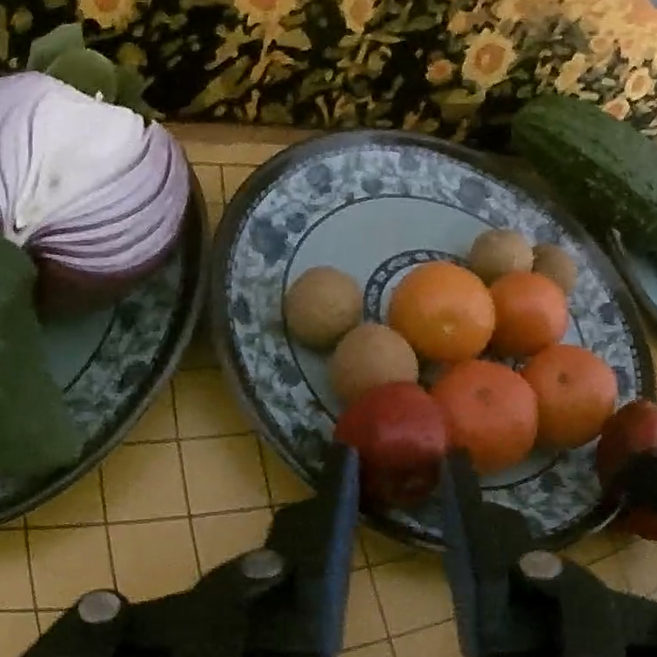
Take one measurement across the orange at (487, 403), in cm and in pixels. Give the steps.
Physical size ≈ 3.3 cm
Opposite edges: (470, 360), (512, 465)
Size in pixels = √((512 − 470)² + (465 − 360)²) = 113 px
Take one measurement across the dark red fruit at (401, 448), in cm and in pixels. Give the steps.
Physical size ≈ 3.0 cm
Opposite edges: (371, 388), (424, 494)
Size in pixels = √((424 − 371)² + (494 − 388)²) = 119 px
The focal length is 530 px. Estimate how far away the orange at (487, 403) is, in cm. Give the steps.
Distance = focal length × physical size ÷ size in pixels = 530 × 3.3 ÷ 113 = 15.5 cm
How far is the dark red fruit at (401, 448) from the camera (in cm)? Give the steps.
Distance = focal length × physical size ÷ size in pixels = 530 × 3.0 ÷ 119 = 13.4 cm
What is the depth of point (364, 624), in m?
0.131
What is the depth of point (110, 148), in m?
0.123
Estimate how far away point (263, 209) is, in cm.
17.6
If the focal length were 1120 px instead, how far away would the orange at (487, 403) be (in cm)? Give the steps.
Distance = focal length × physical size ÷ size in pixels = 1120 × 3.3 ÷ 113 = 32.7 cm
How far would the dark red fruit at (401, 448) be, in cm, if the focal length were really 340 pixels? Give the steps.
Distance = focal length × physical size ÷ size in pixels = 340 × 3.0 ÷ 119 = 8.6 cm
